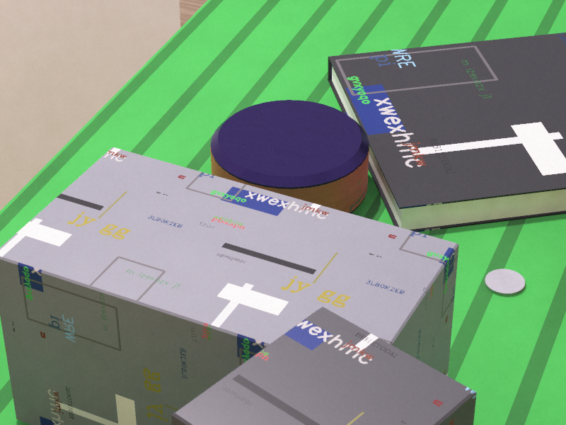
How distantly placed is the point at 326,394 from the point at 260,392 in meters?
0.021

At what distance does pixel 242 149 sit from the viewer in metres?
0.727

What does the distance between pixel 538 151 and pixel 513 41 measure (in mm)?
127

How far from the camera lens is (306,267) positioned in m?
0.550

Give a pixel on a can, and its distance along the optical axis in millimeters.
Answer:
(295, 152), 724 millimeters

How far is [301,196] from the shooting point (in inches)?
27.90

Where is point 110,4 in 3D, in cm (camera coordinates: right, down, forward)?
(-17.5, -21.1, 140.5)

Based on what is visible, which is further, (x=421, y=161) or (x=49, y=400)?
(x=421, y=161)

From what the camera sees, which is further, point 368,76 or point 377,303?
point 368,76

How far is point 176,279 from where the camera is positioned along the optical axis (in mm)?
544

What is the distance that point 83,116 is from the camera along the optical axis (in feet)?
4.594

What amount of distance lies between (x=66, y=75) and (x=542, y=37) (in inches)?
24.08

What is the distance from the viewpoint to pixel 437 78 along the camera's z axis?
82.4 cm

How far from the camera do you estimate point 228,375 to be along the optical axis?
0.446 metres

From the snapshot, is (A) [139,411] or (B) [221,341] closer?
(B) [221,341]

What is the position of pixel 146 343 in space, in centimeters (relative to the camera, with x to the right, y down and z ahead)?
(-5.4, 5.2, 54.3)

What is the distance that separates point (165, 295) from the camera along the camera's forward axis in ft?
1.758

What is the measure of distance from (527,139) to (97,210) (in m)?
0.285
